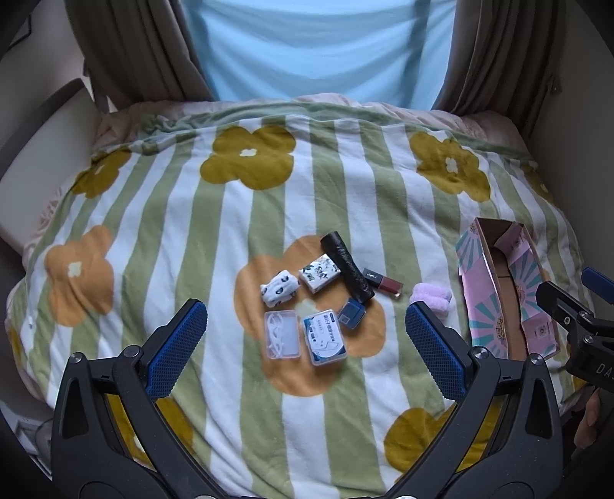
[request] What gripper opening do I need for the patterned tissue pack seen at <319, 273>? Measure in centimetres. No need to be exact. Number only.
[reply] 7
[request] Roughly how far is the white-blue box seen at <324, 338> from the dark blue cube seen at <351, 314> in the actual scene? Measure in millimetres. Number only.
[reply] 60
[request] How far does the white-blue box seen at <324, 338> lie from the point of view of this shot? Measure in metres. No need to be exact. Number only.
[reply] 0.35
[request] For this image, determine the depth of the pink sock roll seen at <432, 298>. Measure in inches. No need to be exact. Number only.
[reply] 15
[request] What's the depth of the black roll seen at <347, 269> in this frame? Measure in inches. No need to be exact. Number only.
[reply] 17
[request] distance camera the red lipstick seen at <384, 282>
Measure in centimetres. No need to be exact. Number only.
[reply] 42
